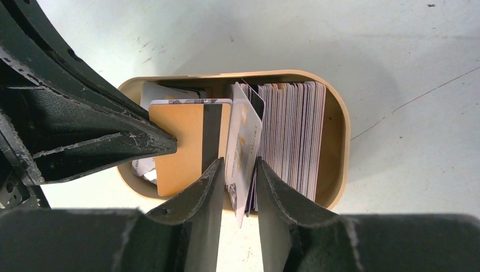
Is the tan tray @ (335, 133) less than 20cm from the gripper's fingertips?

yes

